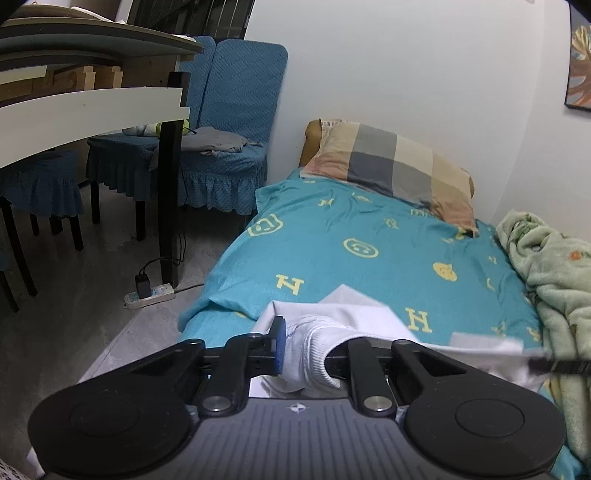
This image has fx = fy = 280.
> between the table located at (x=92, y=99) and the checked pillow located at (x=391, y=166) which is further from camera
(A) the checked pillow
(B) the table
A
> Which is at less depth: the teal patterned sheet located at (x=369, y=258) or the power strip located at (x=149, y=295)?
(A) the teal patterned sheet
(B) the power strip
A
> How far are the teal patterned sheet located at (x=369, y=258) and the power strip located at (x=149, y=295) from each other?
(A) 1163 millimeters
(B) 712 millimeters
B
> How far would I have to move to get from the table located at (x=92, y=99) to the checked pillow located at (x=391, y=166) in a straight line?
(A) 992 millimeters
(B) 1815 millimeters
A
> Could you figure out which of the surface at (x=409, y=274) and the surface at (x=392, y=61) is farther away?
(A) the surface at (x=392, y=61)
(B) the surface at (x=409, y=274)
A
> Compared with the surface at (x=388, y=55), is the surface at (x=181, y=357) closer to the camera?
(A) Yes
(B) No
A
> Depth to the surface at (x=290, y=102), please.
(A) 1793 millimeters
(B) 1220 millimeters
B
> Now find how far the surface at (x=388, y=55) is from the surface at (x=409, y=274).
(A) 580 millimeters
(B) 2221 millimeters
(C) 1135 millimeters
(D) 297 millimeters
C
